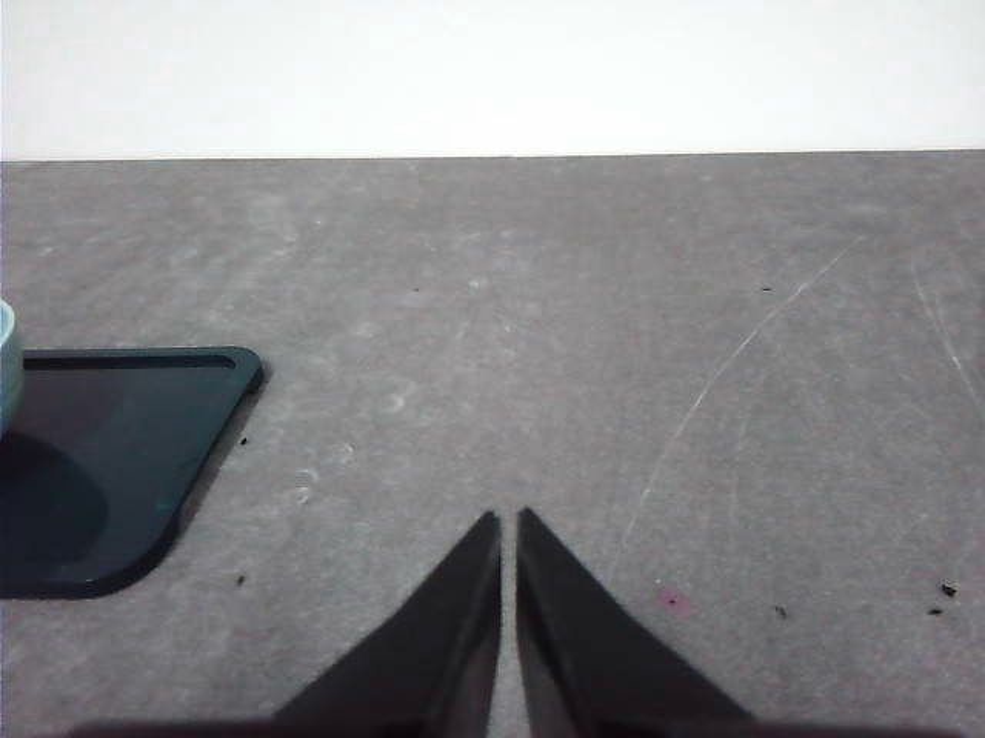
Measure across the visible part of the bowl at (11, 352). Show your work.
Real size ≈ 5.0 cm
Opposite edges: (11, 308), (11, 422)
Size in pixels = 422 - 308 = 114 px
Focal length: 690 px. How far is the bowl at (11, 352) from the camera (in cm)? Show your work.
Distance from the camera = focal length * real size / size in pixels = 690 * 5.0 / 114 = 30.3 cm
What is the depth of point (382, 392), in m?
0.356
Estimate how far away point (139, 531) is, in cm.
27.3
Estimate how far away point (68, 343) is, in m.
0.405
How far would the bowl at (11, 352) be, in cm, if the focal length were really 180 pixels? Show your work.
Distance from the camera = focal length * real size / size in pixels = 180 * 5.0 / 114 = 7.9 cm
